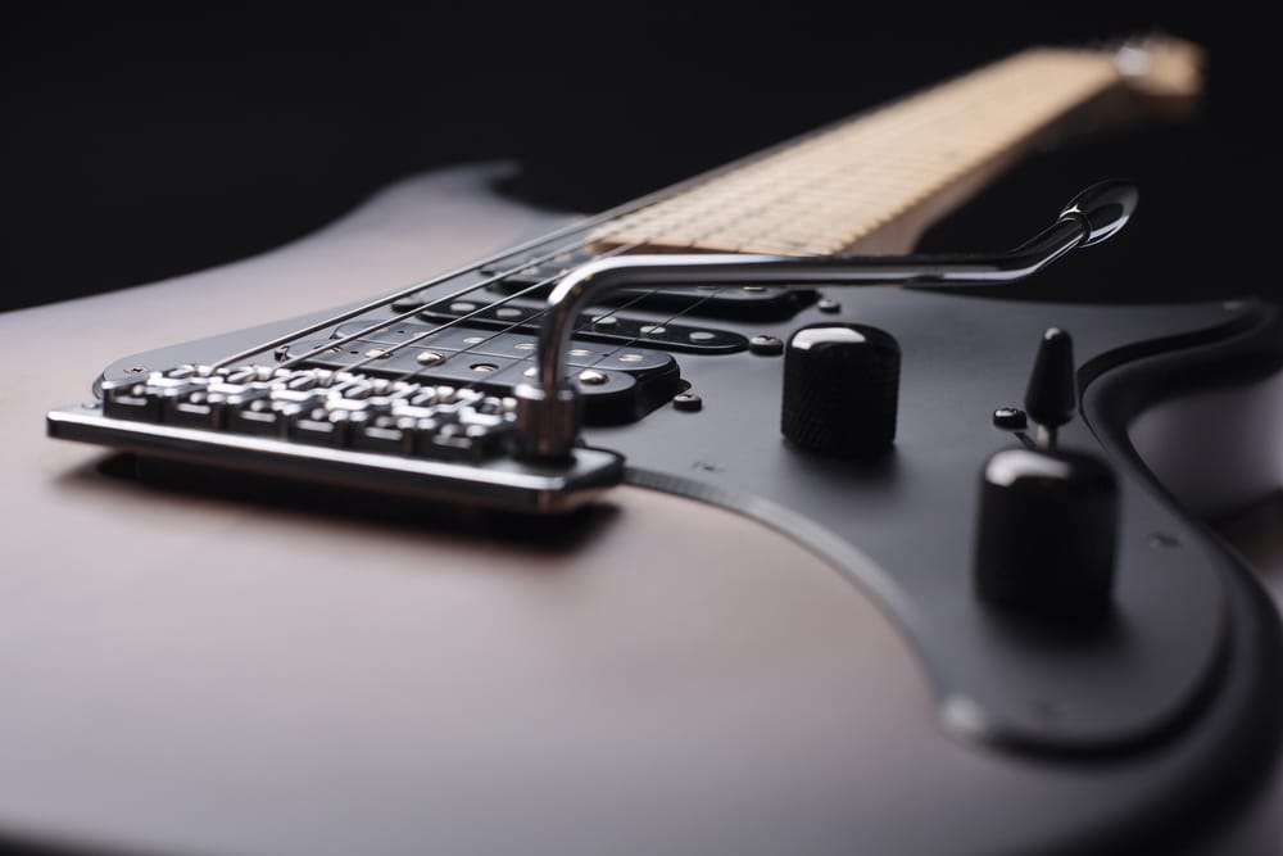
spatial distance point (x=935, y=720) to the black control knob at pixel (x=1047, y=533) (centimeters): 2.6
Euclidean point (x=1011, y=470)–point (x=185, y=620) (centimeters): 9.2
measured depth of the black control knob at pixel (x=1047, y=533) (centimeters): 22.8
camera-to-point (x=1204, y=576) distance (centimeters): 24.1
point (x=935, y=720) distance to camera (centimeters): 21.7
